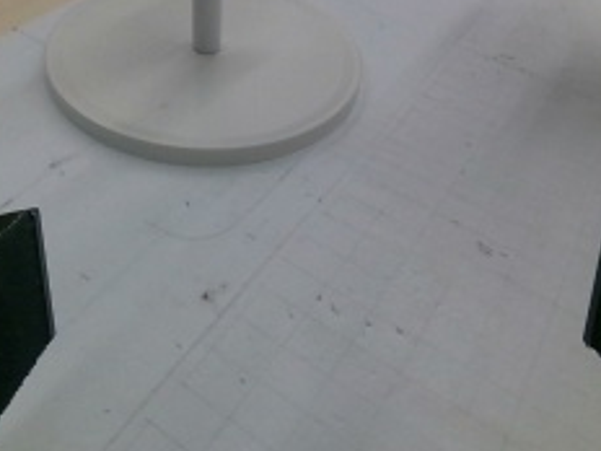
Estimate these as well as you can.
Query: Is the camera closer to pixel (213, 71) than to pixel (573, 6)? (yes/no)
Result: yes
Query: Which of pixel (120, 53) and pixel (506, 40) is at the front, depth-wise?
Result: pixel (120, 53)
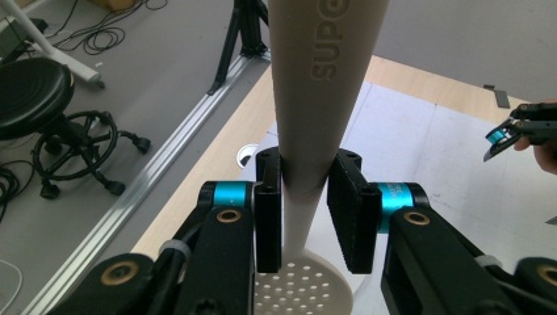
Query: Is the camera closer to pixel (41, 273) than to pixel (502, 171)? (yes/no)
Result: no
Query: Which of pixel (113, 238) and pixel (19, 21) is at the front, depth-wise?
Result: pixel (113, 238)
